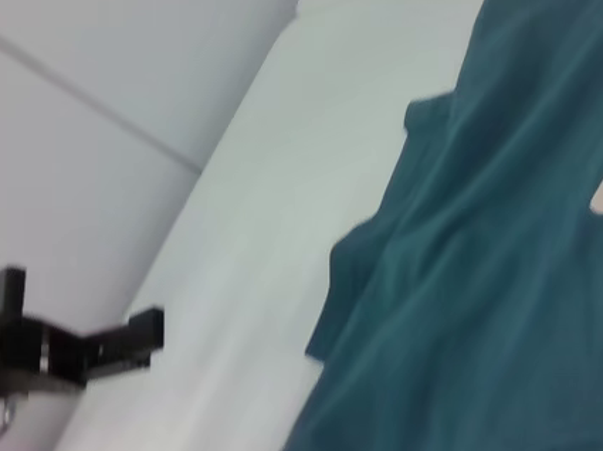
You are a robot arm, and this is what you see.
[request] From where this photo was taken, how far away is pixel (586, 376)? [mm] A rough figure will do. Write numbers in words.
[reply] Three hundred thirty-eight millimetres
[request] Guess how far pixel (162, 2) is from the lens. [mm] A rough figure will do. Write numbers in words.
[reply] Eight hundred forty-five millimetres
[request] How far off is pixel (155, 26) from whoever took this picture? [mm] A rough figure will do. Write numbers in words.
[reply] Eight hundred forty-four millimetres
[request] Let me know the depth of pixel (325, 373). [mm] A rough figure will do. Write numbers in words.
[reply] Four hundred sixty-one millimetres
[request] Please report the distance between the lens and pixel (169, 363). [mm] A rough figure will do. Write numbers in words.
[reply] Six hundred eighty-two millimetres
